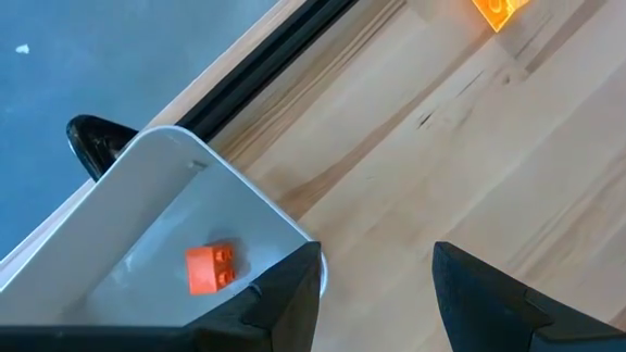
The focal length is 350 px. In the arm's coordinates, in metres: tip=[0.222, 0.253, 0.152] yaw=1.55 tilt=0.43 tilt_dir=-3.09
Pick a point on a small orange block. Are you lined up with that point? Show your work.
Small orange block: pixel (209, 260)
Going straight down, the gripper lands at: (371, 241)
Offset right in the image ≈ -0.114 m
Offset up in the image ≈ -0.012 m
Image right, in the arm's axes = (cos(yaw), sin(yaw)) = (cos(1.55), sin(1.55)) = (0.021, 1.000)
Image up, in the arm's axes = (-sin(yaw), cos(yaw)) = (-1.000, 0.021)
Move = offset right × image right + offset up × image up = -0.114 × (0.021, 1.000) + (-0.012) × (-1.000, 0.021) = (0.010, -0.114) m
Target = tip + move = (0.222, 0.253) + (0.010, -0.114) = (0.232, 0.139) m
Length of the move = √(0.010² + (-0.114)²) = 0.114 m
Lined up (within 0.02 m)? 0.114 ≥ 0.02, so no
